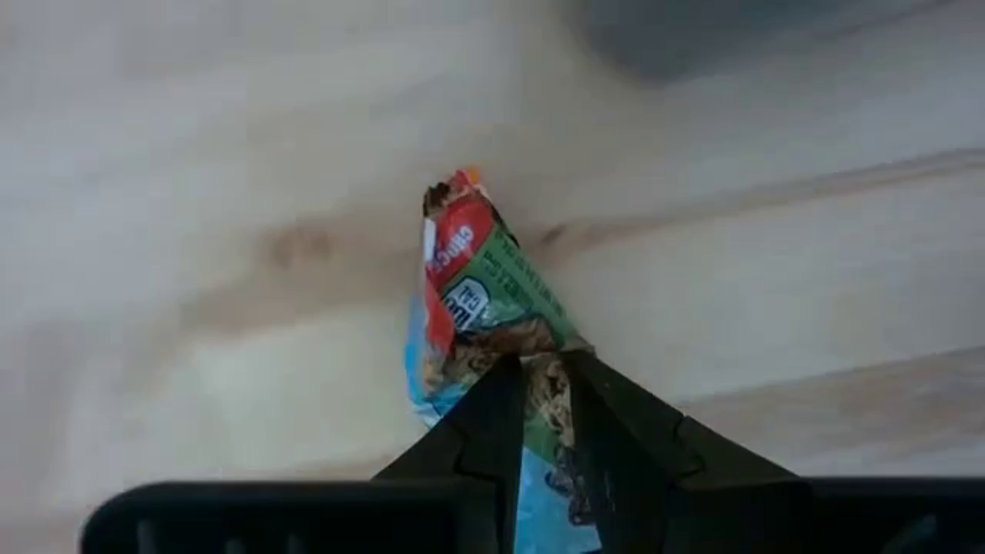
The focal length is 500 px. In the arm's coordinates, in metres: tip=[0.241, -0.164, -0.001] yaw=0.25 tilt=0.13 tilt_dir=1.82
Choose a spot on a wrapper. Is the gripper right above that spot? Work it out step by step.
Wrapper: at (539, 385)
Where the gripper would land: (542, 369)
Error right in the image ≈ -0.001 m
Error up in the image ≈ 0.000 m
Image right, in the arm's axes = (cos(yaw), sin(yaw)) = (cos(0.25), sin(0.25)) = (0.969, 0.247)
Image up, in the arm's axes = (-sin(yaw), cos(yaw)) = (-0.247, 0.969)
Move = error right × image right + error up × image up = -0.001 × (0.969, 0.247) + 0.000 × (-0.247, 0.969) = (-0.001, 0.000) m
Target = tip + move = (0.241, -0.164) + (-0.001, 0.000) = (0.240, -0.164) m
Length of the move = √((-0.001)² + 0.000²) = 0.001 m
Lined up (within 0.02 m)? 0.001 < 0.02, so yes
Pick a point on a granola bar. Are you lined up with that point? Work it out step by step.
Granola bar: at (477, 300)
Where the gripper would land: (542, 369)
Error right in the image ≈ -0.013 m
Error up in the image ≈ 0.017 m
Image right, in the arm's axes = (cos(yaw), sin(yaw)) = (cos(0.25), sin(0.25)) = (0.969, 0.247)
Image up, in the arm's axes = (-sin(yaw), cos(yaw)) = (-0.247, 0.969)
Move = error right × image right + error up × image up = -0.013 × (0.969, 0.247) + 0.017 × (-0.247, 0.969) = (-0.017, 0.013) m
Target = tip + move = (0.241, -0.164) + (-0.017, 0.013) = (0.224, -0.151) m
Length of the move = √((-0.017)² + 0.013²) = 0.021 m
Lined up (within 0.02 m)? 0.021 ≥ 0.02, so no
